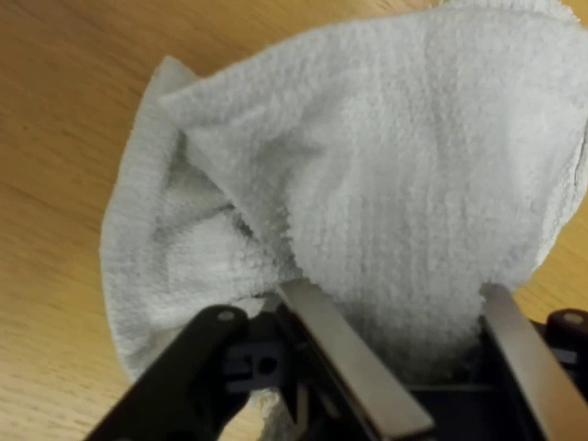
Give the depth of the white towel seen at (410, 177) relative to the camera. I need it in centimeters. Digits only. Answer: 12.7
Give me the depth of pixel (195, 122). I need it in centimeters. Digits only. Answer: 14.2
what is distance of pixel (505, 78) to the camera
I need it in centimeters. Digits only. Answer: 12.4
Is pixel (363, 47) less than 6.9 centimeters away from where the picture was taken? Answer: nope
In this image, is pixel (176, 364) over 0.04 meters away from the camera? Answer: yep
